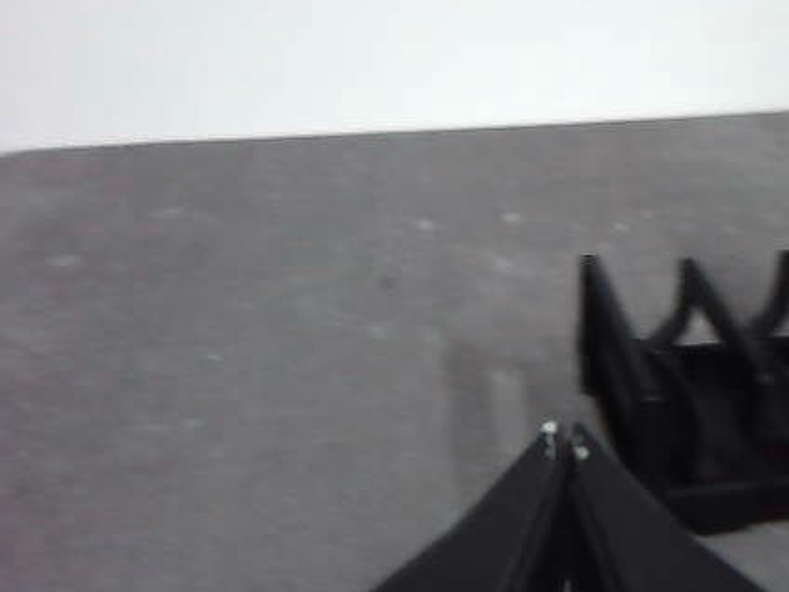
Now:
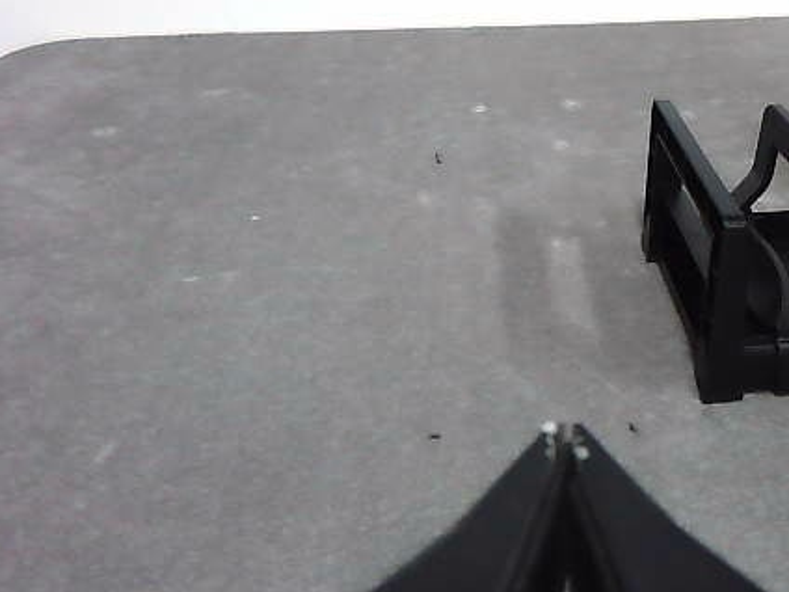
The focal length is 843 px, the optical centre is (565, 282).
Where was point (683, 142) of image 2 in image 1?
[607, 303]
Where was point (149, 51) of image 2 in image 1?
[102, 163]
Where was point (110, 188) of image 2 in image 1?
[73, 327]
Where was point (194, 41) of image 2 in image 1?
[146, 152]
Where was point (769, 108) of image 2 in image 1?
[686, 261]
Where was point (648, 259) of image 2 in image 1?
[585, 392]
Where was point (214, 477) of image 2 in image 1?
out of view
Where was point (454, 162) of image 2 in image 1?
[403, 287]
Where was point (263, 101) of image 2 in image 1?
[217, 221]
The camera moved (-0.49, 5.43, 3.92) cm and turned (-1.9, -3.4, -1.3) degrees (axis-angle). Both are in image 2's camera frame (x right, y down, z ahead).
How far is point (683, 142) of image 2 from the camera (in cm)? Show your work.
Match in image 1: (607, 303)
Lens distortion: small
Corrected for the turn = (607, 303) rotated by (1.9, 3.4, 1.3) degrees = (657, 277)
Shift in y = 277 - 142 = 135 px
Pixels from centre = 277 - 282 = -5 px
Depth = (focal length · move down - pixels from centre · move ahead) / shift = (843 · 5.43 - (-5) · 3.92) / 135 = (4577.49 - (-19.6)) / 135 = 4597.09 / 135 = 34.1 cm
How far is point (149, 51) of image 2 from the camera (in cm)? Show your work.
Match in image 1: (102, 163)
Lens distortion: small
Corrected for the turn = (102, 163) rotated by (1.9, 3.4, 1.3) degrees = (166, 129)
Shift in y = 129 - 51 = 78 px
Pixels from centre = 129 - 282 = -153 px
Depth = (focal length · move down - pixels from centre · move ahead) / shift = (843 · 5.43 - (-153) · 3.92) / 78 = (4577.49 - (-599.76)) / 78 = 5177.25 / 78 = 66.4 cm
